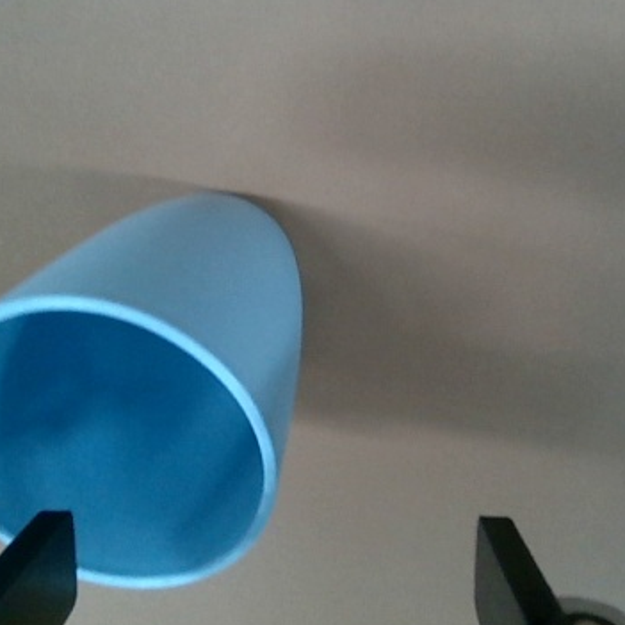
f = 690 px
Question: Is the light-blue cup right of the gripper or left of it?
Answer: left

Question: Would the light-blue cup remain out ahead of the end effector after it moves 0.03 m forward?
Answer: yes

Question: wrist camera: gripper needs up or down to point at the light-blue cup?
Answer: up

